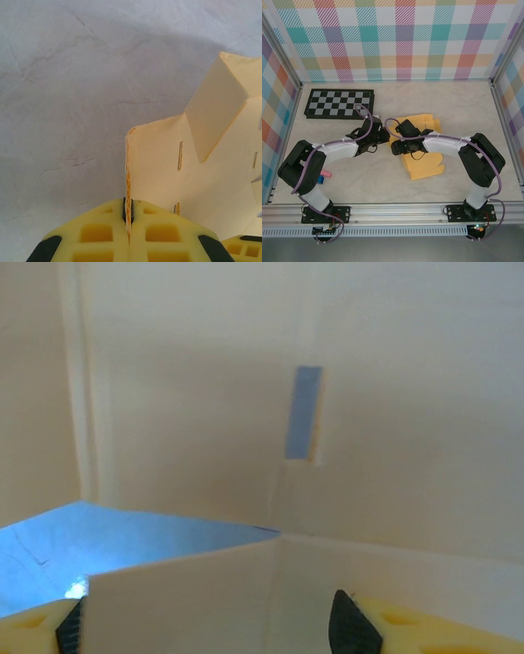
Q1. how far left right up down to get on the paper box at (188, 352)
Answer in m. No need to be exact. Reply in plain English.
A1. Adjust 0.00 m left and 0.05 m up.

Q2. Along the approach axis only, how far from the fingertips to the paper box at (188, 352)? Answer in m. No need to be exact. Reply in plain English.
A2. Looks like 0.02 m.

